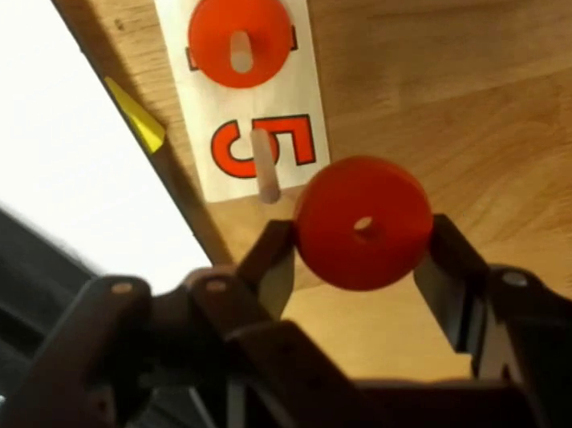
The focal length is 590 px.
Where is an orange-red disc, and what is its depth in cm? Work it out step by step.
Location: (239, 7)
Edges: (193, 12), (287, 58)
Span in the image = sqrt((287 - 193)**2 + (58 - 12)**2) = 105 px
Real span ~ 3.6 cm
Depth = focal length * real span / span in the image = 590 * 3.6 / 105 = 20.2 cm
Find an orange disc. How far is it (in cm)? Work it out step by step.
Location: (363, 220)
Edges: (295, 223), (432, 223)
Span in the image = 432 - 295 = 137 px
Real span ~ 3.5 cm
Depth = focal length * real span / span in the image = 590 * 3.5 / 137 = 15.1 cm
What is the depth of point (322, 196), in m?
0.150
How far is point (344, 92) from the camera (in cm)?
24.1
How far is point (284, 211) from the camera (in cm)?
26.1
